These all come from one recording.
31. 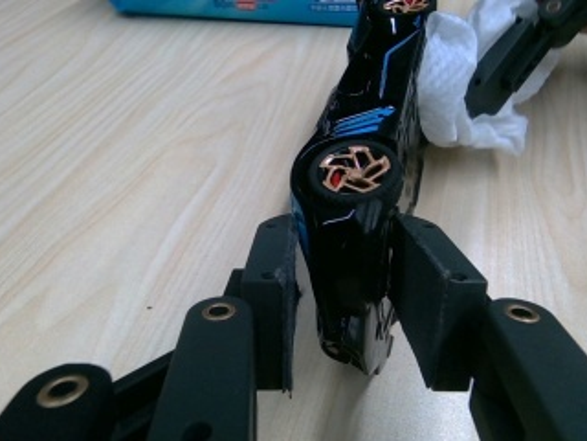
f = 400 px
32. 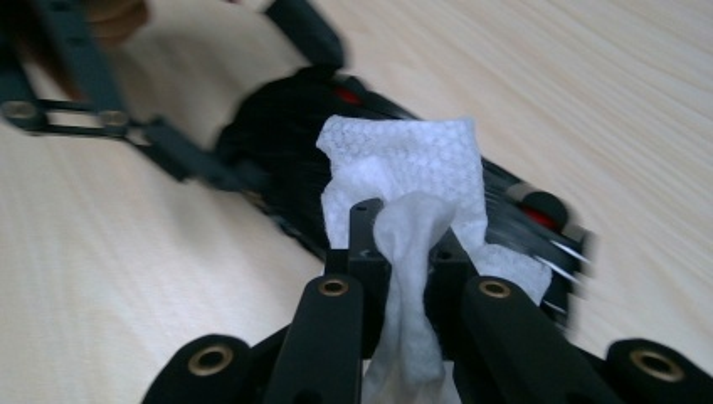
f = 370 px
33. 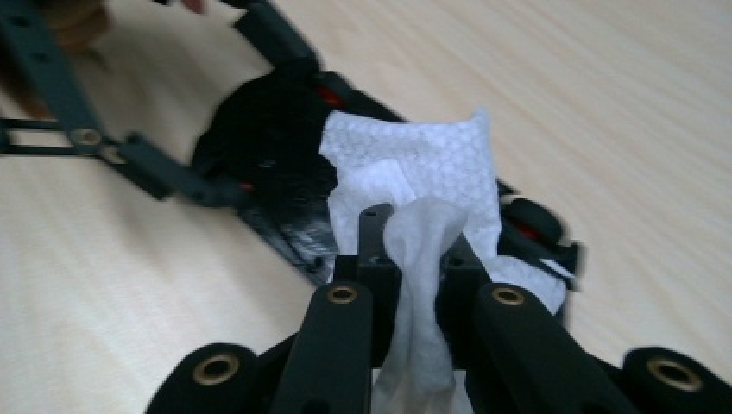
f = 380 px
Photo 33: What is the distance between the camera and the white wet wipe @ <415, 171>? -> approximately 0.088 m
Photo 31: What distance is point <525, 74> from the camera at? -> approximately 0.154 m
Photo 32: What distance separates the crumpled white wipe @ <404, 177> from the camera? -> approximately 0.089 m
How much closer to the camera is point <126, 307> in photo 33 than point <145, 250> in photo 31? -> 0.024 m
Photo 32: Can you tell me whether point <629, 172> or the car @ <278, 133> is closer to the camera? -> the car @ <278, 133>
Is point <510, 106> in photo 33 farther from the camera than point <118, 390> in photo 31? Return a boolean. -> true
